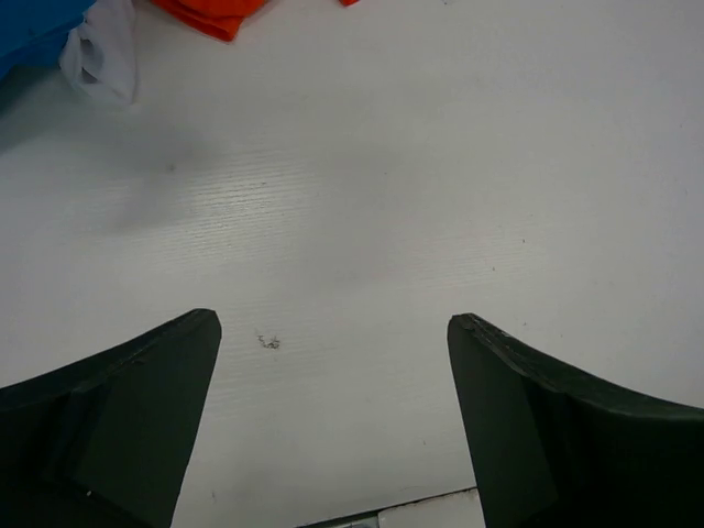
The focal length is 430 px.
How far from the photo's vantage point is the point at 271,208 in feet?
1.136

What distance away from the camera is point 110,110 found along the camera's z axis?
33.7cm

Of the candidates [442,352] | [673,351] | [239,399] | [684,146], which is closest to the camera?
[239,399]

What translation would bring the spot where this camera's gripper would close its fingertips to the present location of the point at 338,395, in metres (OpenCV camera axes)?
(-0.002, 0.081, 0.187)

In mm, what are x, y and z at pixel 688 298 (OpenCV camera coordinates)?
(313, 26, 390)

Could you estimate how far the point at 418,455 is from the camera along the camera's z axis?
13.36 inches

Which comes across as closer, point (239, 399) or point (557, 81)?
point (239, 399)

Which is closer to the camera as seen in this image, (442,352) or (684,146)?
(442,352)

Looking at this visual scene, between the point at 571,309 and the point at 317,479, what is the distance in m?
0.256

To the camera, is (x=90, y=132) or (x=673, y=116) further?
(x=673, y=116)

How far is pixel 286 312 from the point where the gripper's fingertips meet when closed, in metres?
0.194

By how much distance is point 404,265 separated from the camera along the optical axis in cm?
35.6

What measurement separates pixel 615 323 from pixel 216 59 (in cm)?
41.2

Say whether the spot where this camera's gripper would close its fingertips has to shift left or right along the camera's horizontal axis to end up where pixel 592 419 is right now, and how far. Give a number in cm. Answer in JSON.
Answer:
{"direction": "right", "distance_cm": 4.1}

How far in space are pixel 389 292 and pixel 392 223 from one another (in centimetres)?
5.7

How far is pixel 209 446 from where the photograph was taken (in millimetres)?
318

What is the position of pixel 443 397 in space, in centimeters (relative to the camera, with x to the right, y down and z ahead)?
(7.8, 10.3, 34.8)

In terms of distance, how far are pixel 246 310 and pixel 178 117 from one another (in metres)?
0.166

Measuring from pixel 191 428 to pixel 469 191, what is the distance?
311 millimetres

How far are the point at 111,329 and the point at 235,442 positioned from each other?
12.6 centimetres

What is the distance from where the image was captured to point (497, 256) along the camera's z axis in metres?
0.369

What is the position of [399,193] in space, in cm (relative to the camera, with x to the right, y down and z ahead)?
(4.4, -6.5, 36.3)

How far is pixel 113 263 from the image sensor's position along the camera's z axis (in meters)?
0.324

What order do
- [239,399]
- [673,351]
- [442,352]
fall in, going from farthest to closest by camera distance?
[673,351]
[442,352]
[239,399]

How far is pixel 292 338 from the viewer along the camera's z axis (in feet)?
1.104

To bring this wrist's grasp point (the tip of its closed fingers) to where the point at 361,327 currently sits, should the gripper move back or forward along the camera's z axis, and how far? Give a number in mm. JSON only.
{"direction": "forward", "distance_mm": 196}

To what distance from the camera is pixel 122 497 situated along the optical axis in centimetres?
8.8
